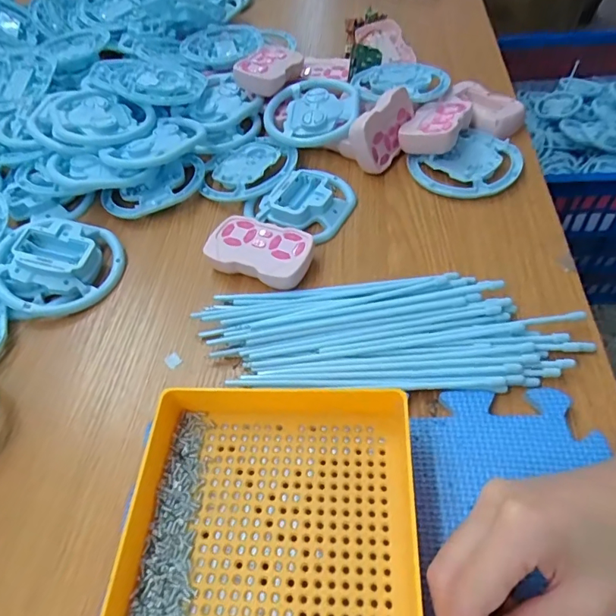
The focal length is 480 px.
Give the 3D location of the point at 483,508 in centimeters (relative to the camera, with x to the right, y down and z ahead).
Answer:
(8.1, 9.3, 22.0)

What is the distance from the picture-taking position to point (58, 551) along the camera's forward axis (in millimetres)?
284

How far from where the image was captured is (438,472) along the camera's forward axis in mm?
282

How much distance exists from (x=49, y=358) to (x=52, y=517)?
0.128 metres

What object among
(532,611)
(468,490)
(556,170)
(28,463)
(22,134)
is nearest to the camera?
(532,611)

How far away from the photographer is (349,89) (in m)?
0.503

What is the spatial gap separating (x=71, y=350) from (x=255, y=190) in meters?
0.213

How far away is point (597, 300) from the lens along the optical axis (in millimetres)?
1270

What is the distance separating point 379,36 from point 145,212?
0.370m

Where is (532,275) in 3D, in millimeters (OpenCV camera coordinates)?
(180, -26, 381)

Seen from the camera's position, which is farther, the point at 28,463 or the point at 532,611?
the point at 28,463

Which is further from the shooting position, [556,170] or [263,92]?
[556,170]

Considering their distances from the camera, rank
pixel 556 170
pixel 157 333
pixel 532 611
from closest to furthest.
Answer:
pixel 532 611 → pixel 157 333 → pixel 556 170

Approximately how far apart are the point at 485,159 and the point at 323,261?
0.202m

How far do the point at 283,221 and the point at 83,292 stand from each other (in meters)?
0.181

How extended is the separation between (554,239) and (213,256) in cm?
28.6

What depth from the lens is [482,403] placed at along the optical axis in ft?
1.006

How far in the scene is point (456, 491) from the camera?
275mm

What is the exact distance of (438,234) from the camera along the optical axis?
1.371 ft

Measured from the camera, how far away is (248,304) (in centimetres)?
37.3

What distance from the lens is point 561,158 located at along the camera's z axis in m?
1.119

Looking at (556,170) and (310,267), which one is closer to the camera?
(310,267)

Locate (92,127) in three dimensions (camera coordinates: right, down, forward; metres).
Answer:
(-0.216, -0.181, 0.476)
